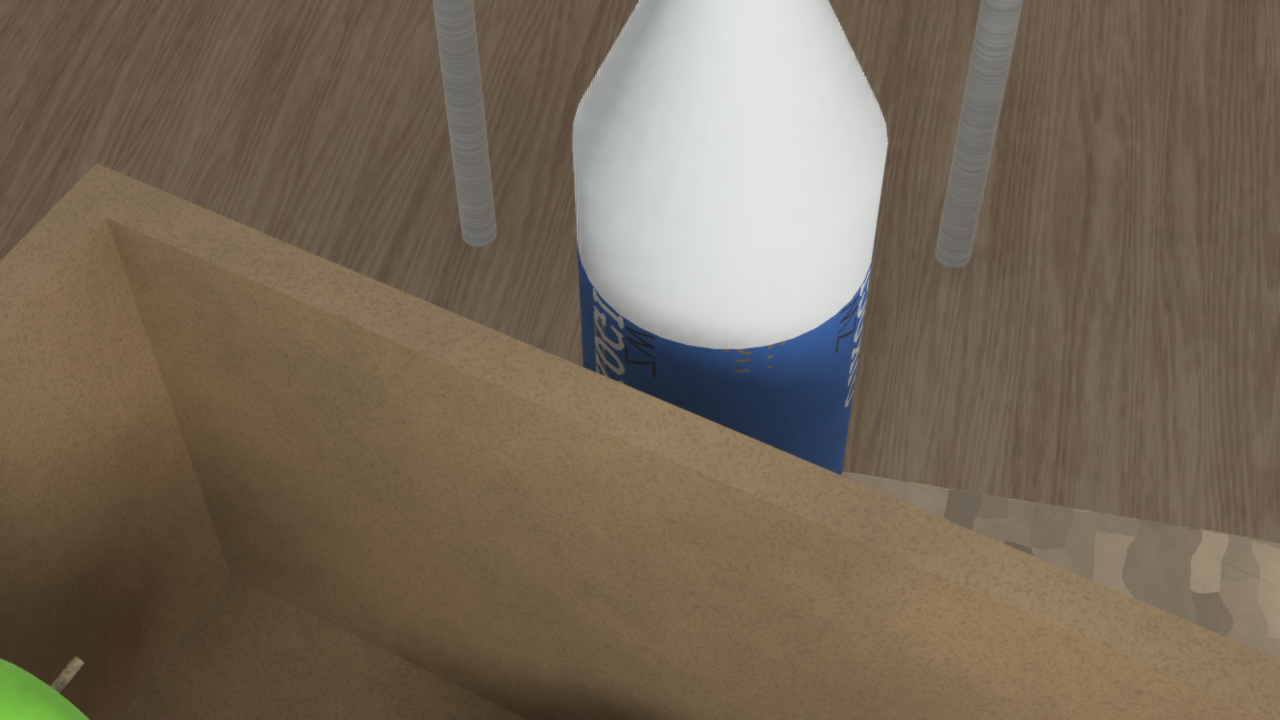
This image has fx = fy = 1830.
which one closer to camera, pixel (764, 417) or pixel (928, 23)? pixel (764, 417)
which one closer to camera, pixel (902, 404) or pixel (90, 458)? pixel (90, 458)
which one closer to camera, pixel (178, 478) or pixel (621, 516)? pixel (621, 516)
